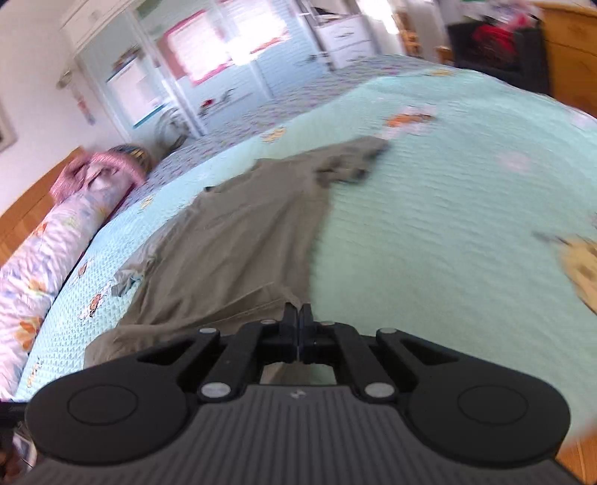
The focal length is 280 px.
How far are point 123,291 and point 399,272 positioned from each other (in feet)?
1.711

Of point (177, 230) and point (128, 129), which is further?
point (128, 129)

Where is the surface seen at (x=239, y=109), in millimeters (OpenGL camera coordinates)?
(-546, 1203, -2258)

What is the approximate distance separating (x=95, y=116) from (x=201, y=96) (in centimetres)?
104.2

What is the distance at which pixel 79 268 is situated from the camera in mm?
821

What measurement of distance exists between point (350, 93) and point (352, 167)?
0.508 metres

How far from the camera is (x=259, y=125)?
96.9 centimetres

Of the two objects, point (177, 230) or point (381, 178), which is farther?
point (177, 230)

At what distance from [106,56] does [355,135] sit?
2777mm

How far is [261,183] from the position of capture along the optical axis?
0.521 m

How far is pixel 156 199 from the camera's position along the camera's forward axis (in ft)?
2.877

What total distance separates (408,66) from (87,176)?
1.554 m

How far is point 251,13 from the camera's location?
1696mm

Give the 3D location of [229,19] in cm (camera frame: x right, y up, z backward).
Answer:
(-59.3, 186.6, -171.5)

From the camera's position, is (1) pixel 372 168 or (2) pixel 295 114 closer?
(1) pixel 372 168

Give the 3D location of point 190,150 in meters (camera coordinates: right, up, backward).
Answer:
(-0.552, 0.462, -1.268)

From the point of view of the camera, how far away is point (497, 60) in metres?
0.838

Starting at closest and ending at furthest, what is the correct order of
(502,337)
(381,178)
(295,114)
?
(502,337) < (381,178) < (295,114)

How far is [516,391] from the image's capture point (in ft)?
0.144

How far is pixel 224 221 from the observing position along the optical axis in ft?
1.546

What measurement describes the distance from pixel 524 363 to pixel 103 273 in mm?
866

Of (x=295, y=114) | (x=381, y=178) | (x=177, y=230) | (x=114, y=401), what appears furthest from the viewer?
(x=295, y=114)

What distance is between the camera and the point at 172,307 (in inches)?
13.86
